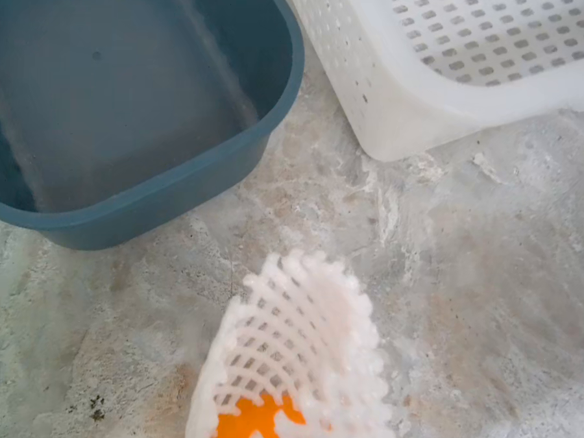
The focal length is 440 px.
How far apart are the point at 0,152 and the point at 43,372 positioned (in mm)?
112

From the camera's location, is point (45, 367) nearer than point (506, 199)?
Yes

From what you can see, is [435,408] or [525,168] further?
[525,168]

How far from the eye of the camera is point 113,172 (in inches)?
9.21

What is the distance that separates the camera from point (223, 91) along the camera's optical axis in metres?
0.26

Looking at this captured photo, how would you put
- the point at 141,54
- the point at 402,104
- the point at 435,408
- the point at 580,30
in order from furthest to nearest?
the point at 580,30, the point at 141,54, the point at 435,408, the point at 402,104

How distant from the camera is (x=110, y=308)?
207 millimetres

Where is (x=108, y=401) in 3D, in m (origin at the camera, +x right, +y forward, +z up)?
(-0.088, 0.194, -0.082)

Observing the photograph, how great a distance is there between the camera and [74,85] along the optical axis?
0.806 ft

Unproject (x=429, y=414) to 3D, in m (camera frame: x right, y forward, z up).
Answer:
(0.067, 0.217, -0.092)

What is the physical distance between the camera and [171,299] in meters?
0.21

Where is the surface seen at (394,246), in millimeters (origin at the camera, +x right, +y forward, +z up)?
(53, 242, -16)

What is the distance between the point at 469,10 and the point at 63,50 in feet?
0.81

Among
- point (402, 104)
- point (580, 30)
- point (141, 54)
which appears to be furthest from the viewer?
point (580, 30)

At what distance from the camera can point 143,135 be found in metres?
0.24

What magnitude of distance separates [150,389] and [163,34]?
18.9cm

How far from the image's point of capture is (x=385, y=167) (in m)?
0.26

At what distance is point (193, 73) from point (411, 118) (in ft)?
0.44

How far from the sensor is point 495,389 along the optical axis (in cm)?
22.7

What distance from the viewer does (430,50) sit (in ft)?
0.91

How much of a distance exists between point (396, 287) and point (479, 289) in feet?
0.15

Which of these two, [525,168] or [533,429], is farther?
[525,168]

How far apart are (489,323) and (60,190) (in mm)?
238
